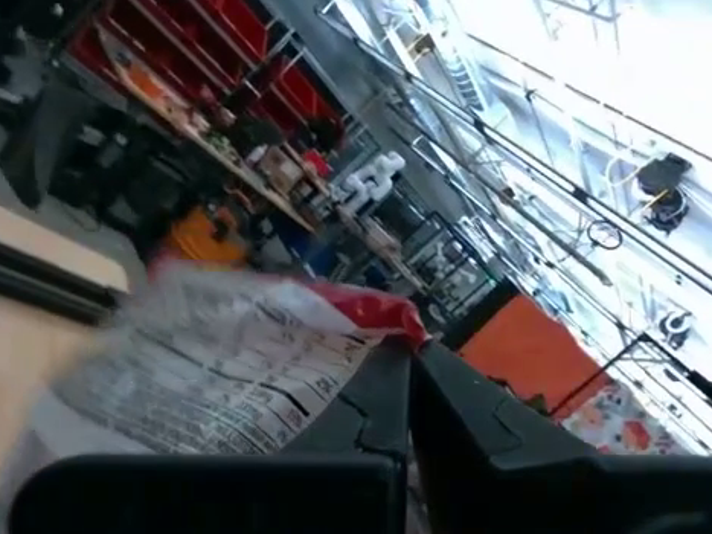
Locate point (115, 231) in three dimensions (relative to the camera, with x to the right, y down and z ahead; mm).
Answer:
(-1416, -211, 2878)

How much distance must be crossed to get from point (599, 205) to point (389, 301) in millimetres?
4779

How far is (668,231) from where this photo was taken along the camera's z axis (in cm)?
409.8

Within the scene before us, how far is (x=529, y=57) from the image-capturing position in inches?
175.54

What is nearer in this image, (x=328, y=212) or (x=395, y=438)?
(x=395, y=438)

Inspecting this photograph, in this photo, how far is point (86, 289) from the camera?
657 mm

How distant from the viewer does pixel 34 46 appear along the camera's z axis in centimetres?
26.8

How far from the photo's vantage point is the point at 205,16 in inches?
160.12

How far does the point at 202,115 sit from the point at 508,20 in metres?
2.833

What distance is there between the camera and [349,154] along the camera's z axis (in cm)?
519.1

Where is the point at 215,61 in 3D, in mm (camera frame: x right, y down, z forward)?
(-1230, -1800, 4301)

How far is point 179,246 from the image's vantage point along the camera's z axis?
2978 millimetres

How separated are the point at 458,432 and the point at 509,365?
469.5 cm

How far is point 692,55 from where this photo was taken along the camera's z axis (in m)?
3.103

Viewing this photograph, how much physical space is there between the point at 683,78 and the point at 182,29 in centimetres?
377.0

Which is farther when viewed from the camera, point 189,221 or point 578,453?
point 189,221

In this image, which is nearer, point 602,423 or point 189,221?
point 189,221

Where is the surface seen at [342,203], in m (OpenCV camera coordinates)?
(-0.105, -0.485, 3.788)

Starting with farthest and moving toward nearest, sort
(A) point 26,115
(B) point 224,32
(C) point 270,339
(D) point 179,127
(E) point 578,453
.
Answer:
(B) point 224,32 → (D) point 179,127 → (A) point 26,115 → (C) point 270,339 → (E) point 578,453

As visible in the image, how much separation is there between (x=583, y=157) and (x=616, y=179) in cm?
36.9

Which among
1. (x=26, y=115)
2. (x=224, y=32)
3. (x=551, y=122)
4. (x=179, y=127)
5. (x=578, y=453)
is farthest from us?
(x=551, y=122)

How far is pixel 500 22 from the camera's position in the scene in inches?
174.45

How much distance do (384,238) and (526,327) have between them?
159.2 cm
